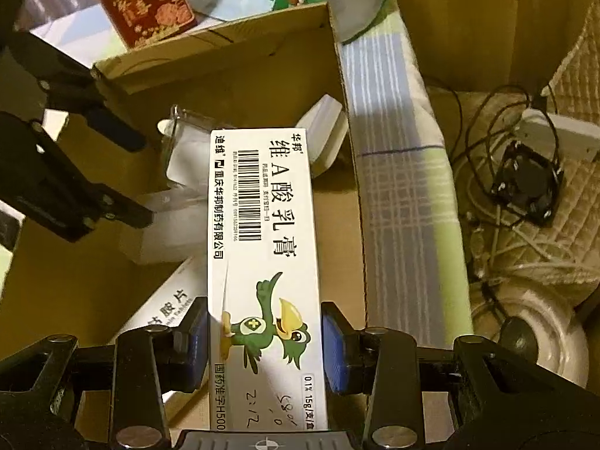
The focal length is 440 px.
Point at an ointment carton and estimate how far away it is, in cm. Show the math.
Pixel: (265, 247)
Opposite edges: (208, 282), (319, 279)
Size in the image = √((319 - 208)² + (282 - 279)²) = 111 px
True size ≈ 3.3 cm
Distance = focal length · true size / size in the image = 440 · 3.3 / 111 = 13.1 cm
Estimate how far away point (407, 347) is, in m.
0.086
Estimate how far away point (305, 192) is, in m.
0.139
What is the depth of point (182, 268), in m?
0.326
